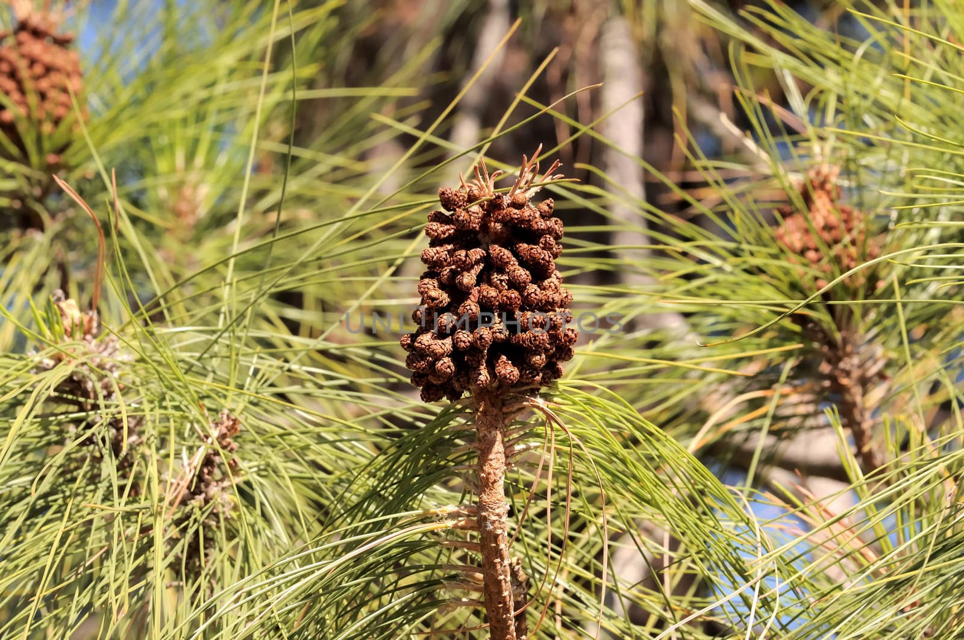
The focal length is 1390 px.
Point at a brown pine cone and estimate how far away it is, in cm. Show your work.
Location: (490, 290)
Edges: (470, 391), (523, 157)
Size in pixels = sqrt((523 - 470)^2 + (391 - 157)^2) = 240 px
Actual size ≈ 8.0 cm
Distance from the camera = focal length * actual size / size in pixels = 1390 * 8.0 / 240 = 46.3 cm
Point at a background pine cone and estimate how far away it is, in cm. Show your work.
Location: (827, 229)
Edges: (807, 173), (853, 286)
Size in pixels = sqrt((853 - 807)^2 + (286 - 173)^2) = 122 px
Actual size ≈ 5.5 cm
Distance from the camera = focal length * actual size / size in pixels = 1390 * 5.5 / 122 = 62.7 cm
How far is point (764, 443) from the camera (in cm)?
69.4
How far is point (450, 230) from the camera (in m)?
0.473
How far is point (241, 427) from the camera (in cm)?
55.3
